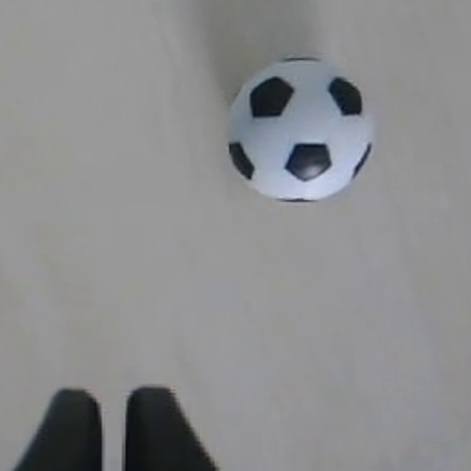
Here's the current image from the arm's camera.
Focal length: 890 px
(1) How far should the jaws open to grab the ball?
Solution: 3.5 centimeters
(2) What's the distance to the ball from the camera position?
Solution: 20.7 centimeters
